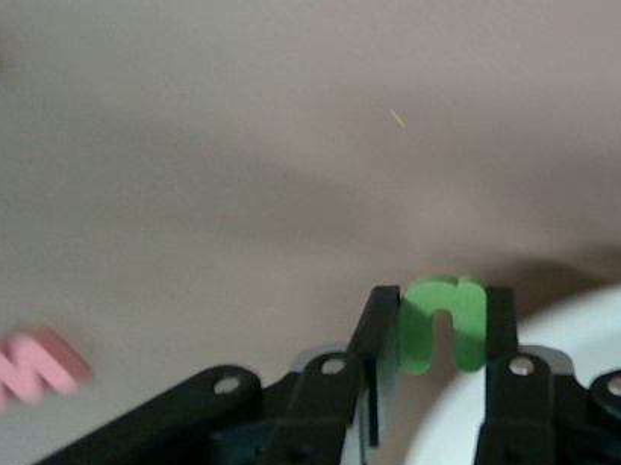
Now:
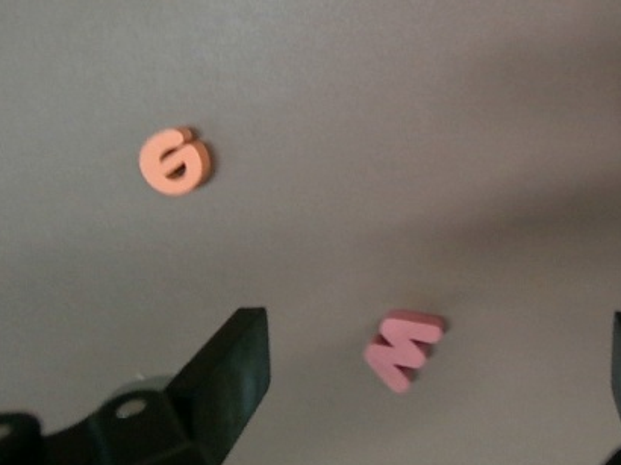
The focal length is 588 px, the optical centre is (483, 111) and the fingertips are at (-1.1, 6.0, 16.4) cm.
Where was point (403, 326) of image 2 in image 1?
[38, 354]
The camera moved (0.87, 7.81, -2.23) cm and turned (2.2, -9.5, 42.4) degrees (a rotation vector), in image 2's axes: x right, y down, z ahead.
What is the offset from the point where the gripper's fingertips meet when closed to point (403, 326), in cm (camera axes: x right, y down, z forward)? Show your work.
Match in image 1: (38, 354)
Lens distortion: small
With the camera's turn undone = (38, 354) rotated by (-2.2, 9.5, -42.4) degrees = (422, 554)
Parallax in y = 554 - 326 = 228 px
Pixels from centre = 554 - 111 = 443 px
Depth = (focal length * move down - pixels from centre * move ahead) / parallax = (588 * 7.81 - 443 * (-2.23)) / 228 = (4592.28 - (-987.89)) / 228 = 5580.17 / 228 = 24.5 cm
Right of the camera = (x - centre x) * depth / focal length = (403 - 483) * 24.5 / 588 = -3.3 cm
Down from the camera = (y - centre y) * depth / focal length = (326 - 111) * 24.5 / 588 = 9.0 cm
From the fingertips = (right, down, depth) - fingertips = (-3.3, 9.0, 24.5) - (-1.1, 6.0, 16.4) = (-2.2, 3.0, 8.1) cm
Between the fingers? no
